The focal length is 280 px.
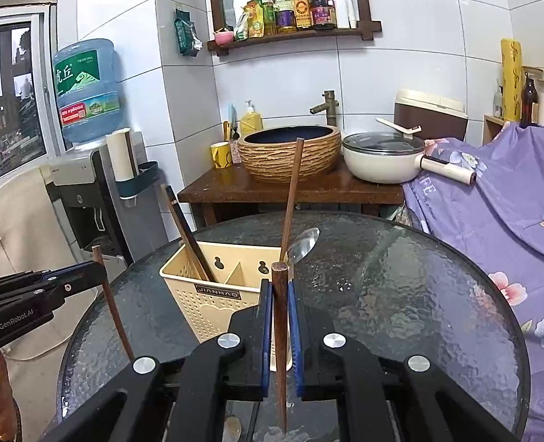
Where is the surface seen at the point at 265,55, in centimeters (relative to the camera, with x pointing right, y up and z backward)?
(-3.2, 74.3, -107.4)

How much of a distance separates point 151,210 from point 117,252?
234 millimetres

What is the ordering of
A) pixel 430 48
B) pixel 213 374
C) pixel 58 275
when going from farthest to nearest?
1. pixel 430 48
2. pixel 58 275
3. pixel 213 374

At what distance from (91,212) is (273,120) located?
2.935 feet

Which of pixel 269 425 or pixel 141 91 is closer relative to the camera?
pixel 269 425

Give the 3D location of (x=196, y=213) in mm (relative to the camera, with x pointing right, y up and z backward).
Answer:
(-307, 31, -1094)

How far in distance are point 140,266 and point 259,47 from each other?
1.04 m

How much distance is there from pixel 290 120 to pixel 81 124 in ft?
2.91

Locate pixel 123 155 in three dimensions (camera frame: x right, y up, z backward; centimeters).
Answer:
(-49.0, 21.2, -79.1)

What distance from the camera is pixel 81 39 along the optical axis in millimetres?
821

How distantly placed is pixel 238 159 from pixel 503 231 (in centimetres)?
105.3

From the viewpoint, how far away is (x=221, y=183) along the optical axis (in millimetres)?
1009

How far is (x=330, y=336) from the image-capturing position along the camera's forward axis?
0.260 feet

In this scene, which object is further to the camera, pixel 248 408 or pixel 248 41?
pixel 248 41

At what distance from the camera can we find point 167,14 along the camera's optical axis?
77.7cm

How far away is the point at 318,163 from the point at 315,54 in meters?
0.55

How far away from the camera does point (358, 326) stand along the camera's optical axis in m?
0.37

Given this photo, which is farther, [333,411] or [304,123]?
[304,123]

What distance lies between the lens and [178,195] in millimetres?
990

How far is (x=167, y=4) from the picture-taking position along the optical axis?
760 mm

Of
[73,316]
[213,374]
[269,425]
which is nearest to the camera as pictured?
[213,374]

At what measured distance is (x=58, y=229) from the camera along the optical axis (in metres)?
0.90

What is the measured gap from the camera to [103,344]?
0.37 metres
